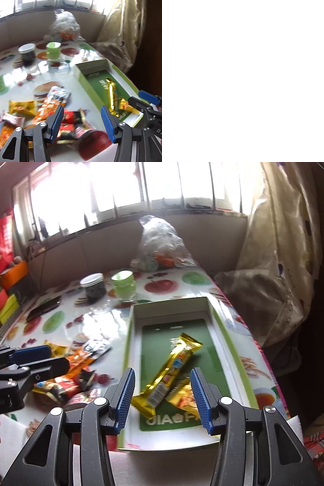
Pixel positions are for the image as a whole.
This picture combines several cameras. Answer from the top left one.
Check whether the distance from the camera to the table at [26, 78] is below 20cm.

No

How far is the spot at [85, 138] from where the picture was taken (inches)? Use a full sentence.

The spot at [85, 138] appears at a camera distance of 6.3in.

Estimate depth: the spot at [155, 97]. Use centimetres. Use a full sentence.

The spot at [155, 97] has a depth from the camera of 13.3cm.

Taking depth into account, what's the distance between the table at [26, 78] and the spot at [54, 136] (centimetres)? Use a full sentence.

As the crow flies, the table at [26, 78] to the spot at [54, 136] is 24.6cm.

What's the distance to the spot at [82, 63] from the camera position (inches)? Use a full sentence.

From the viewpoint of this photo, the spot at [82, 63] is 11.1in away.

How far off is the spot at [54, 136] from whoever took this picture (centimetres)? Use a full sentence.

Seen from the camera, the spot at [54, 136] lies at a depth of 6.7cm.

